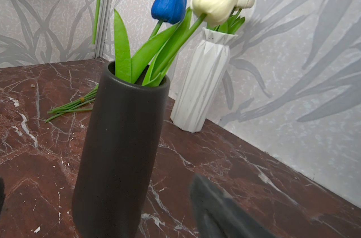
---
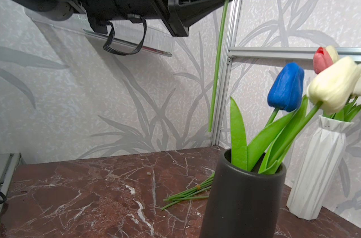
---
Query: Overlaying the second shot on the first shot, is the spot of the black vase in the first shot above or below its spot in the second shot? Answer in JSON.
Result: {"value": "above"}
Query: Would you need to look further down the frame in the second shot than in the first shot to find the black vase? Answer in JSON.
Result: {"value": "yes"}
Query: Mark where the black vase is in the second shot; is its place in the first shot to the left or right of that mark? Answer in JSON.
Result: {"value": "left"}
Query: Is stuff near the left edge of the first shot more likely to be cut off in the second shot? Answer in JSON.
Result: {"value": "no"}
